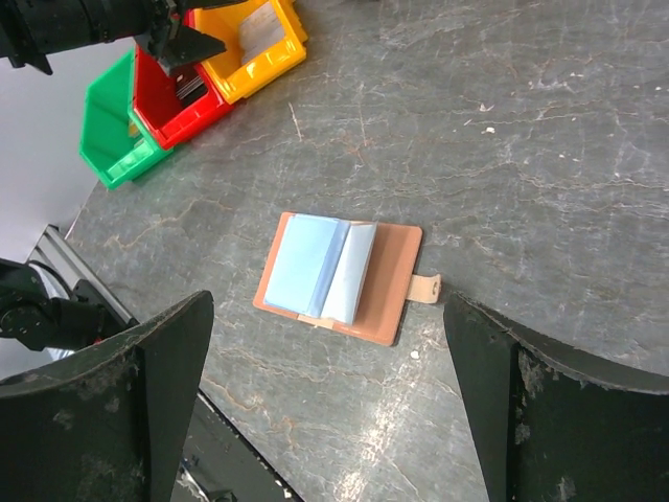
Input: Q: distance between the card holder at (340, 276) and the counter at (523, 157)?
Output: Straight line: 18.3 cm.
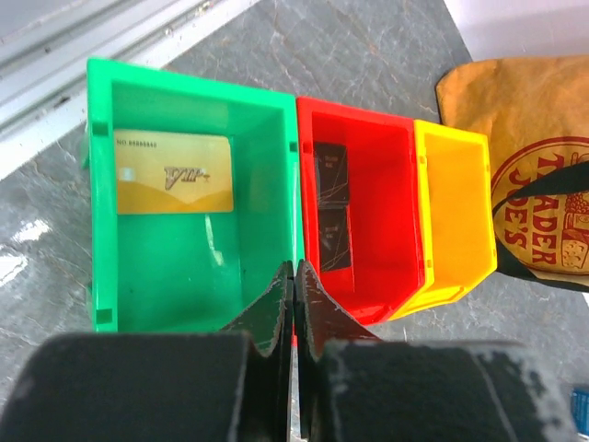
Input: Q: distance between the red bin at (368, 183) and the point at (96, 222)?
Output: Straight line: 23.3 cm.
